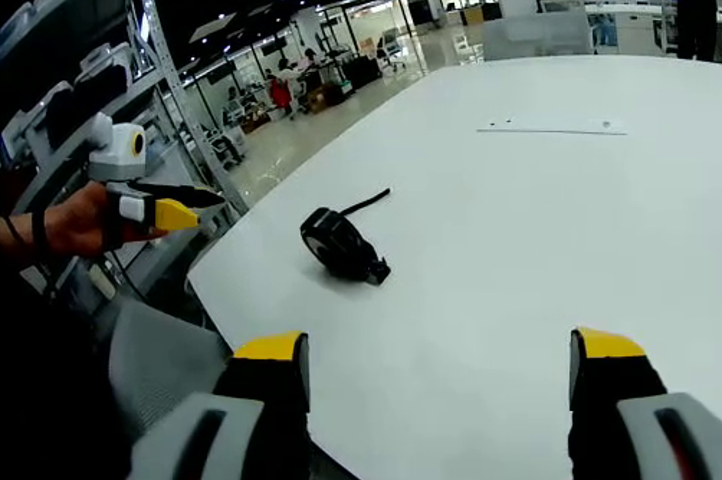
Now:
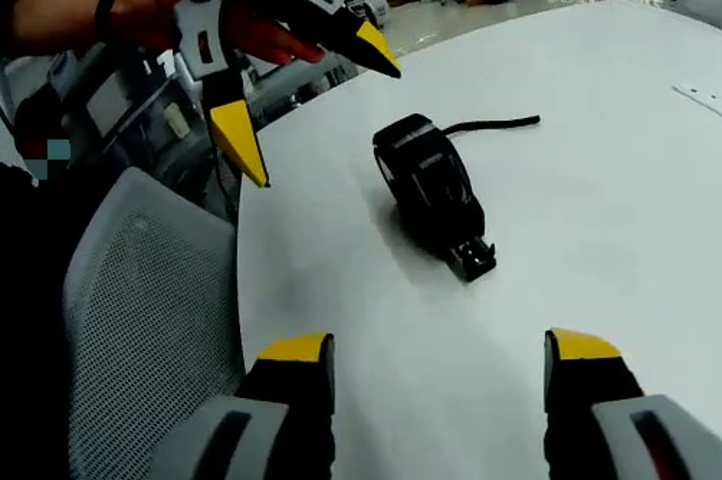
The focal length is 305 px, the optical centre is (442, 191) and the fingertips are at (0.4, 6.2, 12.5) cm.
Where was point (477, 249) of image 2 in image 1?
[376, 265]
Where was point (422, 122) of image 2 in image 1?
[324, 210]
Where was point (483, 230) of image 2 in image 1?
[377, 256]
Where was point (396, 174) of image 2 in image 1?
[322, 240]
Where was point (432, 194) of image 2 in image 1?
[343, 244]
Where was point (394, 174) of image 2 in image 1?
[321, 241]
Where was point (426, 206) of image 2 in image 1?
[344, 252]
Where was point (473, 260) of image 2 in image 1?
[377, 270]
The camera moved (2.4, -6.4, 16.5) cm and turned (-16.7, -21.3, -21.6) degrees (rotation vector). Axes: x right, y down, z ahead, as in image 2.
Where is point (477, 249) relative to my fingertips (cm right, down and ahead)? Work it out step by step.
Match in image 1: (376, 265)
Lens distortion: small
Corrected for the turn = (376, 265) rotated by (16.7, 21.3, 21.6) degrees = (484, 168)
Parallax in y = 168 - 249 = -81 px
Pixels from centre = 168 - 191 = -23 px
Depth = (focal length * move down - pixels from centre * move ahead) / parallax = (305 * (-6.4) - (-23) * 16.5) / (-81) = (-1952 - (-379.5)) / (-81) = -1572.5 / (-81) = 19.4 cm
Right of the camera = (x - centre x) * depth / focal length = (477 - 442) * 19.4 / 305 = 2.2 cm
Down from the camera = (y - centre y) * depth / focal length = (249 - 191) * 19.4 / 305 = 3.7 cm
Offset = (right, down, depth) - fingertips = (2.2, 3.7, 19.4) - (0.4, 6.2, 12.5) = (1.8, -2.5, 6.9) cm
Between the fingers? no
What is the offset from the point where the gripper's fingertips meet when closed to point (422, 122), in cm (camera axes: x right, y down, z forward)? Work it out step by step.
Match in image 1: (324, 210)
Lens distortion: too large to triangulate
Depth by eye ~ 20.1 cm
Right of the camera = (x - centre x) * depth / focal length = (422 - 442) * 20.1 / 305 = -1.3 cm
Down from the camera = (y - centre y) * depth / focal length = (122 - 191) * 20.1 / 305 = -4.5 cm
Offset = (right, down, depth) - fingertips = (-1.3, -4.5, 20.1) - (0.4, 6.2, 12.5) = (-1.7, -10.7, 7.6) cm
Between the fingers? no
